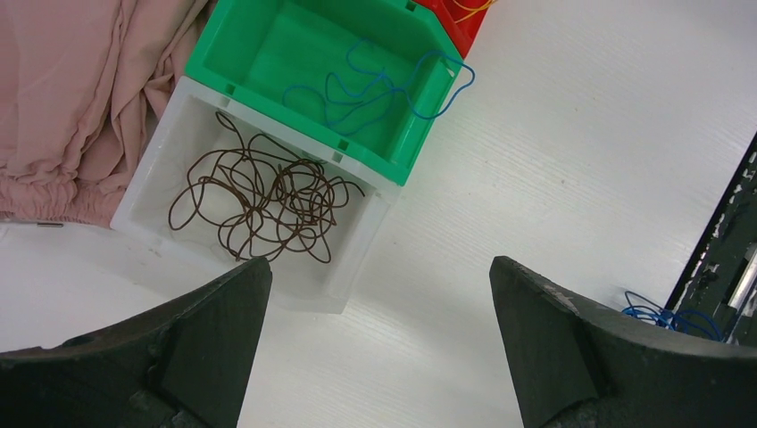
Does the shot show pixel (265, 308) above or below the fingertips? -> Pixel (265, 308) appears below the fingertips in the shot.
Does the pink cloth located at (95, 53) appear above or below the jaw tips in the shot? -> In the shot, the pink cloth located at (95, 53) is above the jaw tips.
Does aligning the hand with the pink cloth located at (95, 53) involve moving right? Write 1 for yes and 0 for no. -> 0
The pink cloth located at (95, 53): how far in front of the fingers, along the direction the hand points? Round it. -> Still 0.18 m.
